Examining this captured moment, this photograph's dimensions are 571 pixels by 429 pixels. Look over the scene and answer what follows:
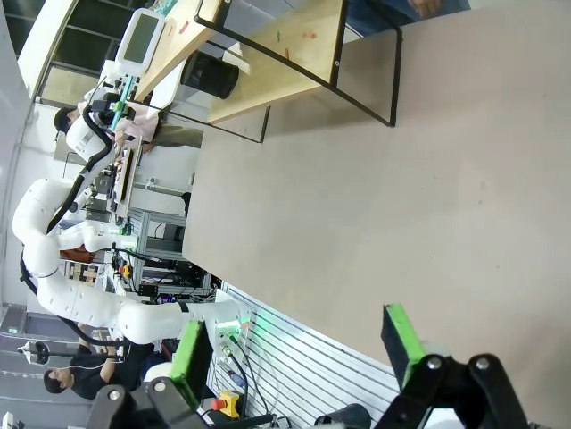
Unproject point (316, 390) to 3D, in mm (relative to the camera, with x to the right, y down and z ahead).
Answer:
(76, 426, 731)

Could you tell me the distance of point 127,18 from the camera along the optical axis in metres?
4.129

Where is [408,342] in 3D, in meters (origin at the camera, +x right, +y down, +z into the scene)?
(0.044, 0.044, 0.105)

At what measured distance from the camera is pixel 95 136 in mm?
849

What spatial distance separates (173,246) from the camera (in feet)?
9.012

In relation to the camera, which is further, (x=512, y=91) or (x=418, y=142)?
(x=418, y=142)

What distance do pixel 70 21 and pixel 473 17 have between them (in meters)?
5.757

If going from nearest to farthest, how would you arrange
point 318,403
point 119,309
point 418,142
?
point 418,142 < point 318,403 < point 119,309

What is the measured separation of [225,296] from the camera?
112.2 centimetres

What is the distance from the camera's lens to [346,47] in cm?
61.9

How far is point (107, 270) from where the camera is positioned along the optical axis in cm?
284.2

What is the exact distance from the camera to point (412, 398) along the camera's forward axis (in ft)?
0.259

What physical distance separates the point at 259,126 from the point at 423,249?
0.568m

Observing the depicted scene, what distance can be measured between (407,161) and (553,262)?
27.2 cm

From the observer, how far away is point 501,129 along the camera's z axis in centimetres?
35.9

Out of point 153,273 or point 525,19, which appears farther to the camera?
point 153,273

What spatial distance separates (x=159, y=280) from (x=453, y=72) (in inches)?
107.60

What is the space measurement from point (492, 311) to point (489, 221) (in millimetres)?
118

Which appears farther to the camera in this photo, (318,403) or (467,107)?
(318,403)

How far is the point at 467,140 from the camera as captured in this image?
40.0 cm

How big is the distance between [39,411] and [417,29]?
428.2 cm

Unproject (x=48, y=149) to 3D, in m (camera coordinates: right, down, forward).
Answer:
(-4.013, -1.198, 4.286)

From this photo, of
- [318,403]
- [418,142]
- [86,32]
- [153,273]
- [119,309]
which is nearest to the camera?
[418,142]
